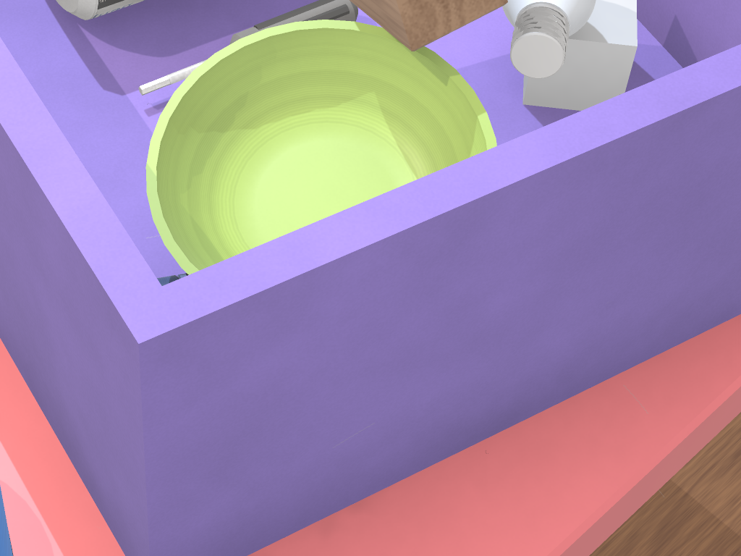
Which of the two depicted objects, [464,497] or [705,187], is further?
[464,497]

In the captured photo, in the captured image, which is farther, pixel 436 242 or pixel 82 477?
pixel 82 477

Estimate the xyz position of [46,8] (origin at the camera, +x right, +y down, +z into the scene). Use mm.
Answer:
(-110, -91, 602)

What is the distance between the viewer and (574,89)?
0.58 metres

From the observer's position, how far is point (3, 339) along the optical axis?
0.52 meters

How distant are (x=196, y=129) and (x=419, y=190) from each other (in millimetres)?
131

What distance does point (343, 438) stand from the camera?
1.523 ft

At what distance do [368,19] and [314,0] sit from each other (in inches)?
0.80

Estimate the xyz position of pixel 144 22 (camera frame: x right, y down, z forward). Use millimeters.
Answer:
(-77, -86, 601)

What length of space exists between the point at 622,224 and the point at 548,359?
0.05 m

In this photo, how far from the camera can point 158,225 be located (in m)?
0.50

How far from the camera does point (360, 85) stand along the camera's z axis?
0.54 m

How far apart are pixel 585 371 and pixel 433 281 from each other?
4.05 inches

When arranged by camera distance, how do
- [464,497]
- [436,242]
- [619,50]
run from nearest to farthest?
[436,242] < [464,497] < [619,50]

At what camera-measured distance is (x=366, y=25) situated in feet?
1.74

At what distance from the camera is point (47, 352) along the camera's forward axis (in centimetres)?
46.9

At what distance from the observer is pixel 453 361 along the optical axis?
466 mm
